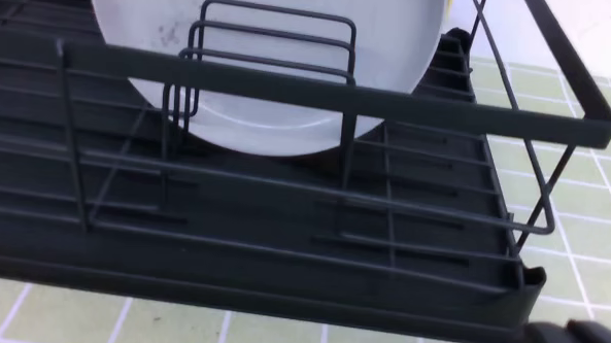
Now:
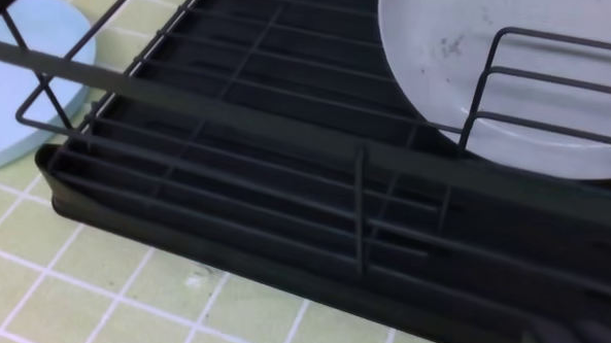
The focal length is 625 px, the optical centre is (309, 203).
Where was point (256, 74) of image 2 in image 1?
out of view
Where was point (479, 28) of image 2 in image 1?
[190, 13]
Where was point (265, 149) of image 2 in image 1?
out of view
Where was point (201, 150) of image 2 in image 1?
out of view
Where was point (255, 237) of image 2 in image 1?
out of view
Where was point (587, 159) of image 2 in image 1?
[303, 135]
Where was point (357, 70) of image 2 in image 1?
[82, 75]
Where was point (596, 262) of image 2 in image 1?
[318, 214]
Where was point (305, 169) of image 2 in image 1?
[24, 157]
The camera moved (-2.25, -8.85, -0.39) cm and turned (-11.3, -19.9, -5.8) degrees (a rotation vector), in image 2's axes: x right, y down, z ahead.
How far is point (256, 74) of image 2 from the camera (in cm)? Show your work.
In image 1: out of view, so can't triangulate
Estimated depth: about 43.4 cm
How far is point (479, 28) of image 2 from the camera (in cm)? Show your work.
In image 1: (190, 13)
Lens distortion: small
Corrected for the turn = (190, 13) rotated by (11.3, 19.9, 5.8) degrees = (437, -134)
Shift in y = -134 - 28 = -162 px
Pixels from centre = -134 - 203 = -337 px
Depth = (focal length * move down - pixels from centre * move ahead) / shift = (625 * (-8.85) - (-337) * (-0.39)) / (-162) = (-5531.25 - 131.43) / (-162) = -5662.68 / (-162) = 35.0 cm
